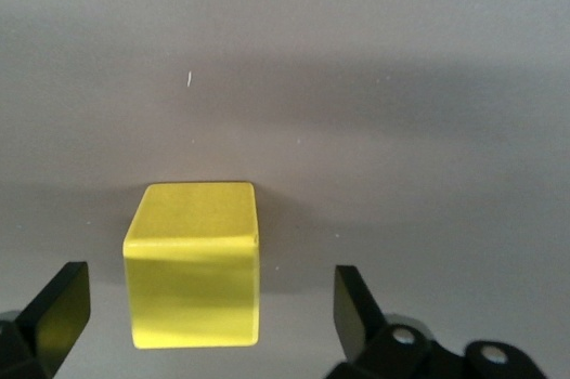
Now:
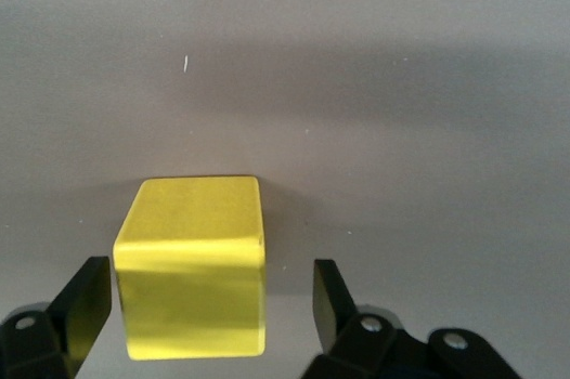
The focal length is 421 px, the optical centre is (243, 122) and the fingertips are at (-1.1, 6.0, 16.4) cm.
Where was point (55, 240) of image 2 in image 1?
[65, 240]
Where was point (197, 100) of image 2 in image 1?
[199, 111]
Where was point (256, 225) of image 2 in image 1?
[251, 226]
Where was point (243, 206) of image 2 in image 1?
[239, 208]
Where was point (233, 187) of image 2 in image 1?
[231, 192]
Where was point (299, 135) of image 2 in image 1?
[292, 146]
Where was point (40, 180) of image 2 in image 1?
[52, 183]
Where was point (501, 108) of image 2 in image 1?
[474, 122]
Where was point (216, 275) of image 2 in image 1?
[214, 270]
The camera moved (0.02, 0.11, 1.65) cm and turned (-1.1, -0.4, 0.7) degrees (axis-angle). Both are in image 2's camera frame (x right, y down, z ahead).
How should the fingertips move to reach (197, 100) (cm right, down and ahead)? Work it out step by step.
In image 1: (199, 111)
Lens distortion: small
Corrected for the turn = (199, 111) rotated by (1.1, 0.4, -0.7) degrees = (202, 103)
Disparity in x = 202 - 197 = 5 px, too small to triangulate
Depth by eye ≈ 17.2 cm
Right of the camera = (x - centre x) * depth / focal length = (197 - 243) * 17.2 / 421 = -1.9 cm
Down from the camera = (y - centre y) * depth / focal length = (100 - 122) * 17.2 / 421 = -0.9 cm
Offset = (right, down, depth) - fingertips = (-1.9, -0.9, 17.2) - (-1.1, 6.0, 16.4) = (-0.8, -6.9, 0.8) cm
If I closed now, would that point be between the fingertips? no
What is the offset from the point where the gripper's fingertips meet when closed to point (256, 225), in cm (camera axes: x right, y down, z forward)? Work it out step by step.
In image 1: (251, 226)
Lens distortion: small
Corrected for the turn = (251, 226) rotated by (1.1, 0.4, -0.7) degrees = (255, 217)
Disparity in y = 217 - 225 = -8 px, too small to triangulate
Depth by eye ≈ 14.7 cm
Right of the camera = (x - centre x) * depth / focal length = (256 - 243) * 14.7 / 421 = 0.5 cm
Down from the camera = (y - centre y) * depth / focal length = (225 - 122) * 14.7 / 421 = 3.6 cm
Offset = (right, down, depth) - fingertips = (0.5, 3.6, 14.7) - (-1.1, 6.0, 16.4) = (1.6, -2.4, -1.7) cm
If I closed now, would that point be between the fingertips? no
